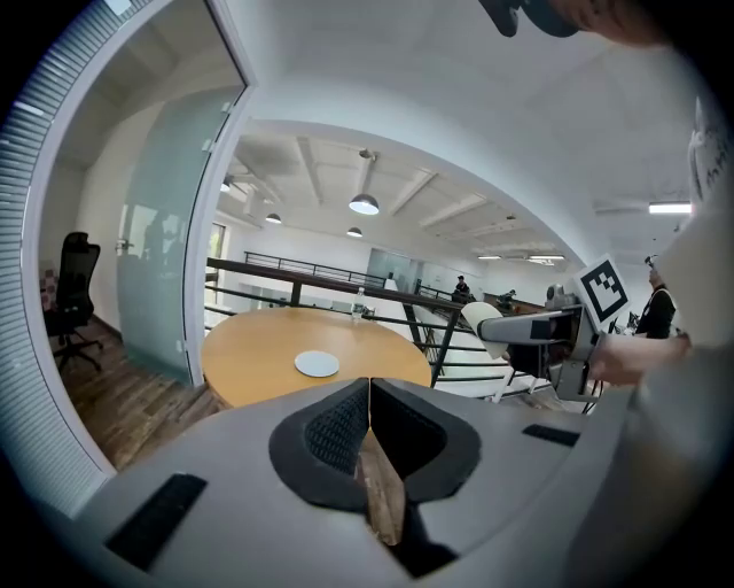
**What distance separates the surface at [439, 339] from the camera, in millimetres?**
5750 mm.

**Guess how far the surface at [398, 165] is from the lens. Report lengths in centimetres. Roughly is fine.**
376 cm.

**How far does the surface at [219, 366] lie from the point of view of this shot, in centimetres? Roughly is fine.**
41 cm.

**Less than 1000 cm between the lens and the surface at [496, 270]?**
Yes.

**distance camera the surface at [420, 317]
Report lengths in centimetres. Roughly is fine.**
642 cm.

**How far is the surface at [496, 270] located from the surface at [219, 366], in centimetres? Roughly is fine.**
937 cm.

